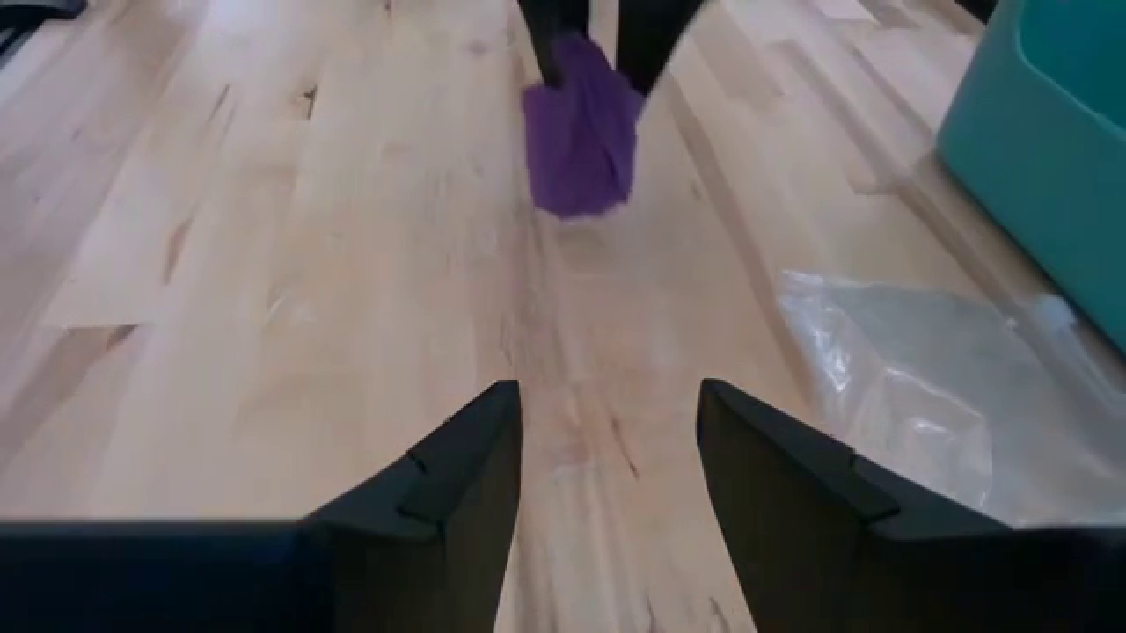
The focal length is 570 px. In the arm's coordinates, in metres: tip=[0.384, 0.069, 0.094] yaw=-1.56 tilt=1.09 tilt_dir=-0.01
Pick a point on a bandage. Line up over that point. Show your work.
Bandage: at (581, 130)
Going straight down, the gripper lands at: (584, 571)
Offset right in the image ≈ -0.001 m
Offset up in the image ≈ 0.158 m
Image right, in the arm's axes = (cos(yaw), sin(yaw)) = (cos(-1.56), sin(-1.56)) = (0.011, -1.000)
Image up, in the arm's axes = (-sin(yaw), cos(yaw)) = (1.000, 0.011)
Move = offset right * image right + offset up * image up = -0.001 * (0.011, -1.000) + 0.158 * (1.000, 0.011) = (0.158, 0.003) m
New position = tip + move = (0.384, 0.069) + (0.158, 0.003) = (0.542, 0.072) m
Length of the move = sqrt(0.158^2 + 0.003^2) = 0.158 m
Lined up to begin with (within 0.02 m)? 0.158 >= 0.02, so no
